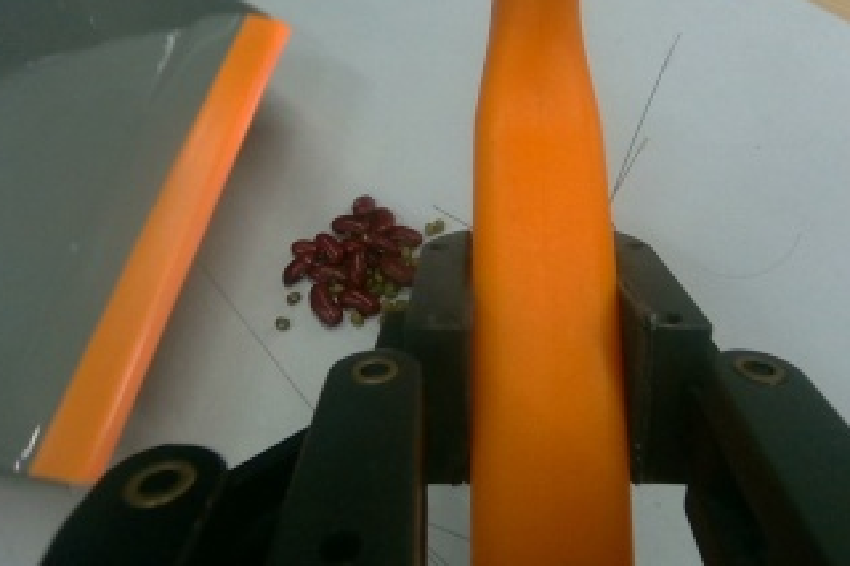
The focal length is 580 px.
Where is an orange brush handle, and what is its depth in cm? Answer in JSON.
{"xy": [548, 471], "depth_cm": 7.6}
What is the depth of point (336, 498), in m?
0.05
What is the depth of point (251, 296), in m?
0.21
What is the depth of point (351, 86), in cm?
26.4
